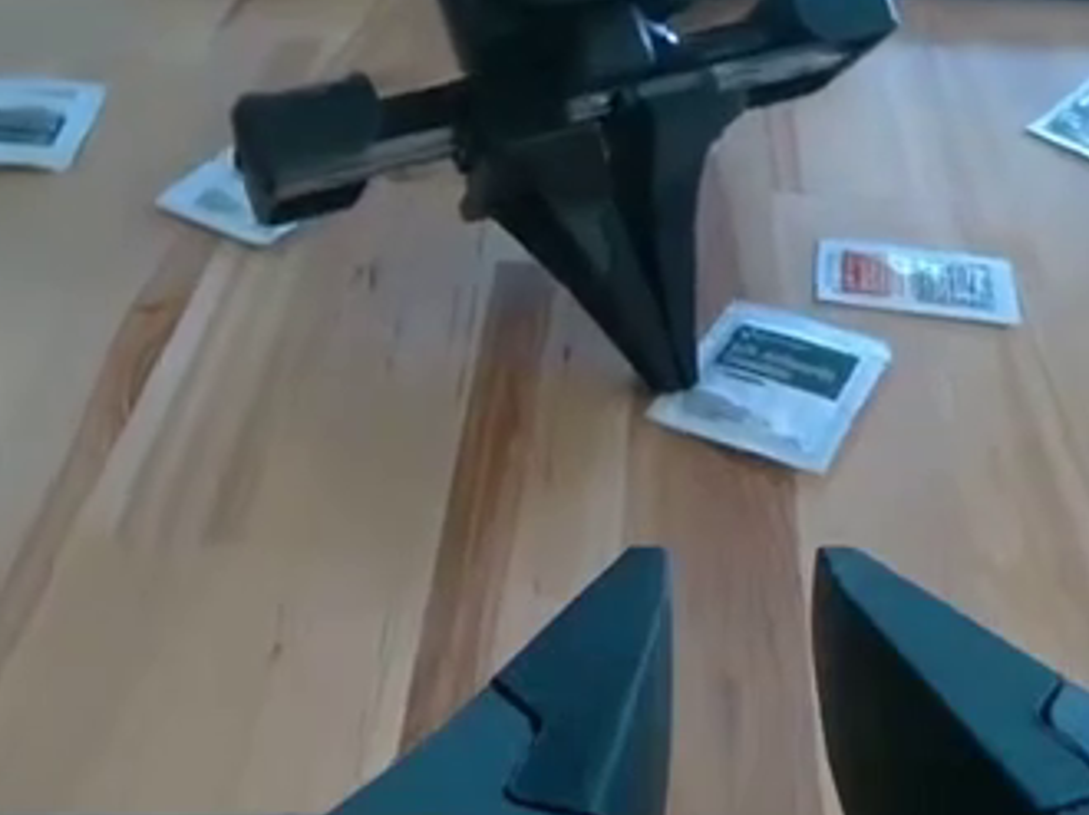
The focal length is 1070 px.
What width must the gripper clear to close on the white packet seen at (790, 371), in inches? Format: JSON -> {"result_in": 1.9}
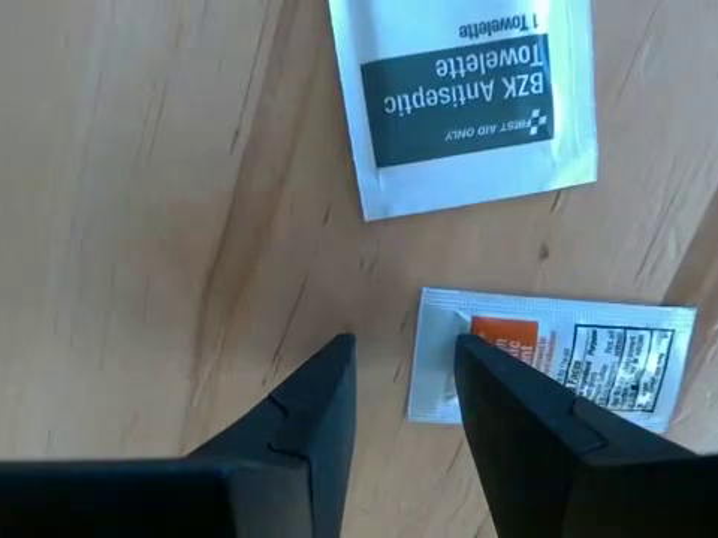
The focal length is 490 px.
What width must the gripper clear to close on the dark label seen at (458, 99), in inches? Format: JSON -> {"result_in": 0.7}
